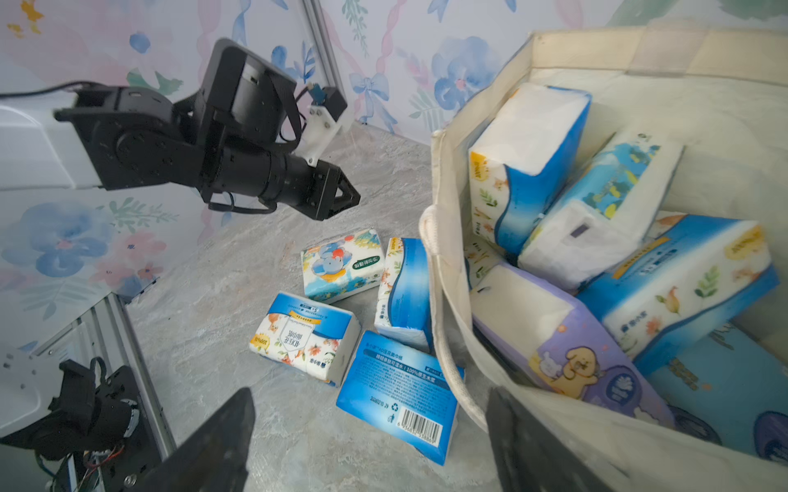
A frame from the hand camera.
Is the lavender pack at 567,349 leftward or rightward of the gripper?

right

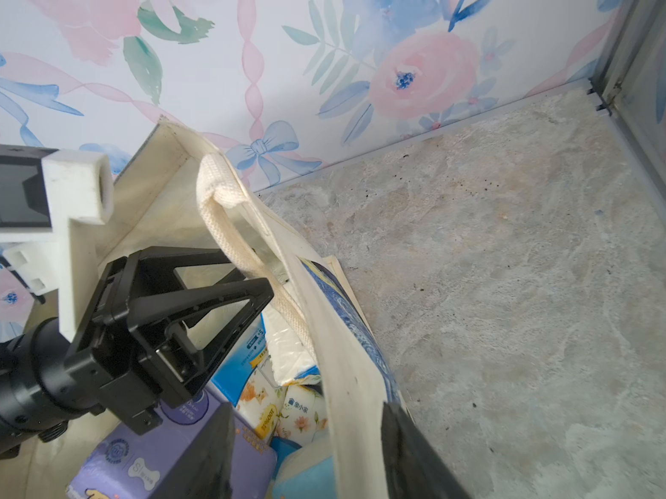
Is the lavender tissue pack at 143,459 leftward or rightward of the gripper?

left

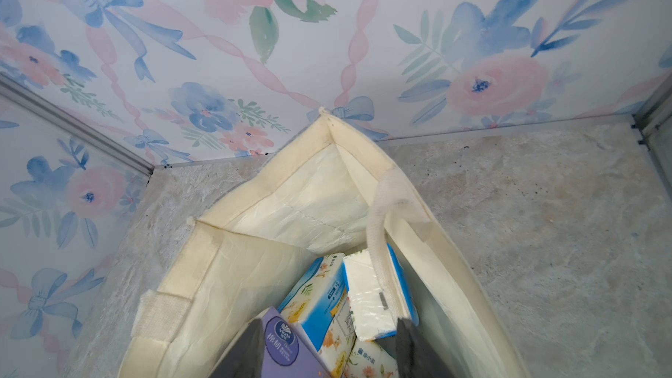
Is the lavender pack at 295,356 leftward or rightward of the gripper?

left

